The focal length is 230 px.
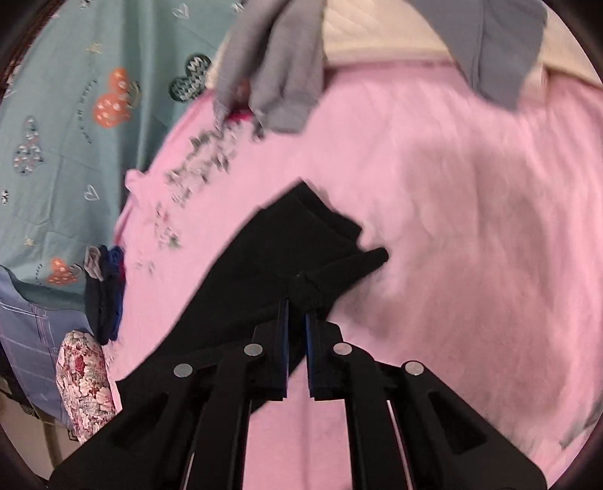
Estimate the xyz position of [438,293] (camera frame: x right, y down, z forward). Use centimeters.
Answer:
(6.9, 2.4, 9.9)

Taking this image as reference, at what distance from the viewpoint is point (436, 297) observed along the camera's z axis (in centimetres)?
9.8

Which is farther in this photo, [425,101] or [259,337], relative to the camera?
[425,101]

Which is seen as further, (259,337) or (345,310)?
(345,310)

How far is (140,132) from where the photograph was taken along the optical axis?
1.462 feet

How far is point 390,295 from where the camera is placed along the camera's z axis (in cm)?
11.5

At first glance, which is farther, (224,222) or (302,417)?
(224,222)

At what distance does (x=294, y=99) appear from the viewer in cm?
24.8

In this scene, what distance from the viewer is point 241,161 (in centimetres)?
27.6

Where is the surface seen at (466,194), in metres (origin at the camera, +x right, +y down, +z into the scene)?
(0.097, -0.029, 0.106)

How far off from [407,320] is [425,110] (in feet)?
0.518

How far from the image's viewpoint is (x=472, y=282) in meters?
0.088

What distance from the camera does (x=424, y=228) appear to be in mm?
116

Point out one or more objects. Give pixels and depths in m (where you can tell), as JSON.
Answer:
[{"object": "black pants", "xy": [286, 245], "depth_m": 0.169}, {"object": "teal sheet", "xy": [75, 112]}, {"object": "pink sheet", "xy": [452, 188], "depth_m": 0.113}]

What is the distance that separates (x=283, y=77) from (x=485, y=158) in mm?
248

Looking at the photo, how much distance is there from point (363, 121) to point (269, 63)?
16.6 cm

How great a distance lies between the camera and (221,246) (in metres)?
0.241

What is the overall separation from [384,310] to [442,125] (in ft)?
0.451
